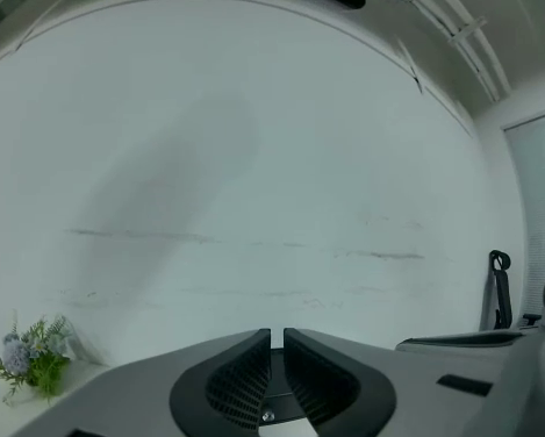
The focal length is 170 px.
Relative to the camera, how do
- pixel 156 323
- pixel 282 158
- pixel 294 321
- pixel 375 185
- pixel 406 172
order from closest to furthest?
pixel 156 323 → pixel 294 321 → pixel 282 158 → pixel 375 185 → pixel 406 172

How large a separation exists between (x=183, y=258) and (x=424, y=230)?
29.17 inches

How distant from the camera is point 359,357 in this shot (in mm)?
57

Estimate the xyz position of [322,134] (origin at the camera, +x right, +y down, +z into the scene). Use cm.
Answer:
(12.8, -22.4, 44.0)

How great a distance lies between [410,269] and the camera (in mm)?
459

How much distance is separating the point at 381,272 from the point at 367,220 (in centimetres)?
15.2

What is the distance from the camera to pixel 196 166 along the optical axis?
1.123 feet

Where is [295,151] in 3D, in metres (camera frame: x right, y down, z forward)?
(0.054, -0.159, 0.408)

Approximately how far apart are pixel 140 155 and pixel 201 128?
0.14 meters

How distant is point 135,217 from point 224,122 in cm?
27.3

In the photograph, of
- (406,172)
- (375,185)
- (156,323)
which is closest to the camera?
(156,323)

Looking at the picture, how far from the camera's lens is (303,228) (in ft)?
1.25

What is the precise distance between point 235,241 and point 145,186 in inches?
8.30

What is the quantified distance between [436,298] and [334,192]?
0.62 m

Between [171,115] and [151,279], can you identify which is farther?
[171,115]

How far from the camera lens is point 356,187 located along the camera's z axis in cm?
44.0

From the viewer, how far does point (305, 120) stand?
0.43 meters

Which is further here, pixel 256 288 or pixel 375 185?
pixel 375 185

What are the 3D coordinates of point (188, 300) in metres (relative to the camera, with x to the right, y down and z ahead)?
(-0.162, 0.152, 0.293)

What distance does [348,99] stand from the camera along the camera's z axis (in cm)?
50.0

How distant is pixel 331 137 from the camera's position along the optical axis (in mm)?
447

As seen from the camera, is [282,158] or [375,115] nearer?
[282,158]

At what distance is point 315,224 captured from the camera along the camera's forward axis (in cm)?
38.9
